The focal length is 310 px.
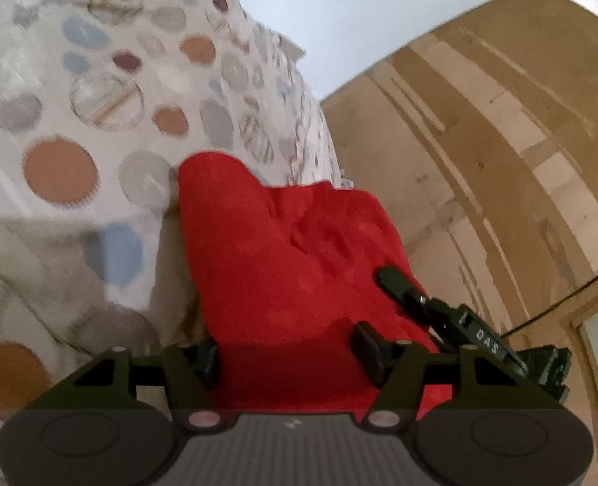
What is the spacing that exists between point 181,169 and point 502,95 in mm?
1188

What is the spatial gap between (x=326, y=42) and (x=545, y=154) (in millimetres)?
1067

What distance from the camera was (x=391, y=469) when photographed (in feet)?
0.134

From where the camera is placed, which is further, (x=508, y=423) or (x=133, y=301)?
(x=133, y=301)

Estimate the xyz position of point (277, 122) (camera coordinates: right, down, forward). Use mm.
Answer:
(-37, -216, 520)

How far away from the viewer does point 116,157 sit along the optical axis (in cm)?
21.8

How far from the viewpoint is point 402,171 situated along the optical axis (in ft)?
3.498

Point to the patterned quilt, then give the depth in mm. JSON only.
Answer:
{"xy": [64, 136], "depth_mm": 180}

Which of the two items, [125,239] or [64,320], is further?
[125,239]

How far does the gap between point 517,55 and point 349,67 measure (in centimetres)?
83.9

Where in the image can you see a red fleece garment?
(286, 266)

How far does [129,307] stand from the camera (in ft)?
0.591

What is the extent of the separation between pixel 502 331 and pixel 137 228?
87.0cm

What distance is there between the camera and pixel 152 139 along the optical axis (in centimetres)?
26.0

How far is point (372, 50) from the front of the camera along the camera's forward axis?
1300 millimetres

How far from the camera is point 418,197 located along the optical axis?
993 mm

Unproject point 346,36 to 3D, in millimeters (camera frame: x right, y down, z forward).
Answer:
(231, -999, 1218)

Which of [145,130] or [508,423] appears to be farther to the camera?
[145,130]

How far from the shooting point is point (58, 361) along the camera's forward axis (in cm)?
12.3
